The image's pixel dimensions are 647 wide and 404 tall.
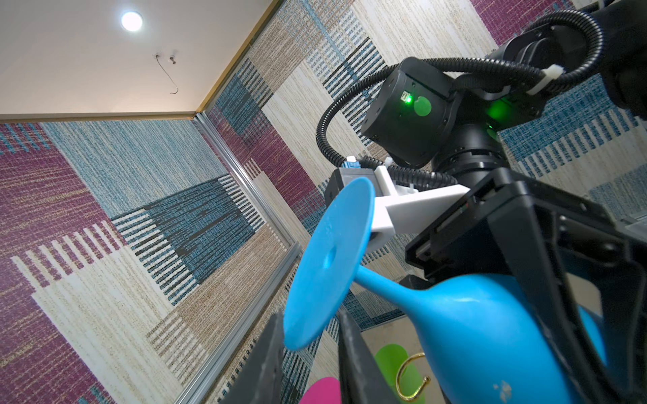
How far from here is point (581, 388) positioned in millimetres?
81

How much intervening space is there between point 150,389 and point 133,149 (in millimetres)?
491

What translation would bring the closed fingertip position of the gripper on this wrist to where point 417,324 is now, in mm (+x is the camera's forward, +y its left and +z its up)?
(8, -49, -3)

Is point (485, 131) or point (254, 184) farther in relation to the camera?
point (254, 184)

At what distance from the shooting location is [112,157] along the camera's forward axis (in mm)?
521

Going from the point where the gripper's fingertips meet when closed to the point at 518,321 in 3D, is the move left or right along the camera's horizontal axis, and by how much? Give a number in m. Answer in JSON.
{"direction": "right", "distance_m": 0.086}

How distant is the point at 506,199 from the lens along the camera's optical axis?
11.1cm

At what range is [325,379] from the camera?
0.871 feet

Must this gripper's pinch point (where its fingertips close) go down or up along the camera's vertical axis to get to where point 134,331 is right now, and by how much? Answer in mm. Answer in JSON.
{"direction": "down", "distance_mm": 181}

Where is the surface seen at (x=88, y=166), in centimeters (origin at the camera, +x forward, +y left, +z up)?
(47.3, 46.4, 5.6)

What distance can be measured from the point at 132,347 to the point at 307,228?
547 mm

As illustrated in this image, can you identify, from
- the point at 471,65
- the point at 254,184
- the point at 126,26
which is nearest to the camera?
the point at 471,65

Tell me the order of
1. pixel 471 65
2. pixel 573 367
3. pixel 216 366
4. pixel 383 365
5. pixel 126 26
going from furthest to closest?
pixel 126 26
pixel 383 365
pixel 216 366
pixel 471 65
pixel 573 367

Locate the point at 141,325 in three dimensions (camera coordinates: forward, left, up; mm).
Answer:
(423, 316, -227)

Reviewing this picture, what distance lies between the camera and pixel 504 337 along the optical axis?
0.298 feet

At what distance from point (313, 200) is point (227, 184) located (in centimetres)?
29.9

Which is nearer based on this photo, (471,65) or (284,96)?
(471,65)

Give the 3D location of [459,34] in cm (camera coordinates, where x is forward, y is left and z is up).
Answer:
(53.4, -35.2, 35.7)

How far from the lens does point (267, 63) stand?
68.9 centimetres

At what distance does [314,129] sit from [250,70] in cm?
26.7

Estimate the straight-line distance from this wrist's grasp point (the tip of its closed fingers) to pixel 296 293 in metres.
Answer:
0.02

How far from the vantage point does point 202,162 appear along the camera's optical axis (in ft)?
2.42

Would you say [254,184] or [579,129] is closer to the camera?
[579,129]

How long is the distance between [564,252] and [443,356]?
0.07 metres

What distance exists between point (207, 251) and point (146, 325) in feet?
0.65

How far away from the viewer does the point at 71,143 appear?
469 mm

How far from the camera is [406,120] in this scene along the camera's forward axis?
18.6 cm
